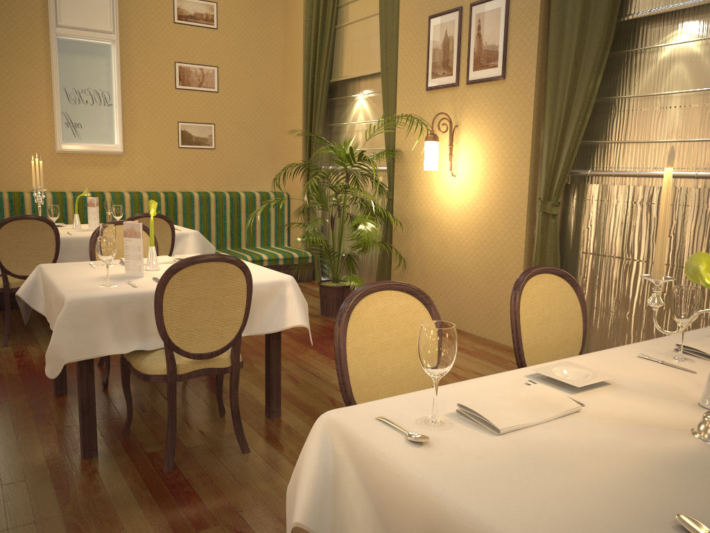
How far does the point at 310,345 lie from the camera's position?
4645 millimetres

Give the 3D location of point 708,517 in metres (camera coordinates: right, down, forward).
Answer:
(0.59, 0.42, 1.02)

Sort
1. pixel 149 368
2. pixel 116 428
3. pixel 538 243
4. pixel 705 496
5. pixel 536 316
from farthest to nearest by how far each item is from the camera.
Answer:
1. pixel 538 243
2. pixel 116 428
3. pixel 149 368
4. pixel 536 316
5. pixel 705 496

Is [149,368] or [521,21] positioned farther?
[521,21]

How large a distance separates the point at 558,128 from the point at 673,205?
926 mm

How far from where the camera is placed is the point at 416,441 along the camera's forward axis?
4.22 ft

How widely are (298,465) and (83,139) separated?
6.11 m

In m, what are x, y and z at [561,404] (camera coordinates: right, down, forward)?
(0.49, 0.33, 1.46)

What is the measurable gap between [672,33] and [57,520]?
4.12 meters

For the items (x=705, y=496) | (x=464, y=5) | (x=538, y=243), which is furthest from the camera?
(x=464, y=5)

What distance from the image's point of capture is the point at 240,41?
7.24 metres

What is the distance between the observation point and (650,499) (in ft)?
3.53

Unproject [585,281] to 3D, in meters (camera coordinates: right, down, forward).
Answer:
(1.62, 0.11, 4.33)

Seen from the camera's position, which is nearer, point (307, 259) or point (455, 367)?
point (455, 367)

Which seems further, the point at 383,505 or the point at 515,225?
the point at 515,225

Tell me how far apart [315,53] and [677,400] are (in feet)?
20.3

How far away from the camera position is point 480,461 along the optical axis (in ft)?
3.95

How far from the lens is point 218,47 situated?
23.3 ft

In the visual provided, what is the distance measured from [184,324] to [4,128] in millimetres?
4687

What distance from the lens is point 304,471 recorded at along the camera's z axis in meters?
1.30

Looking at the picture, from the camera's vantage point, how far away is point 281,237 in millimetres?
7691

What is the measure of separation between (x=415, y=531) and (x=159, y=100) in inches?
259

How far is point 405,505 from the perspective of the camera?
3.76ft
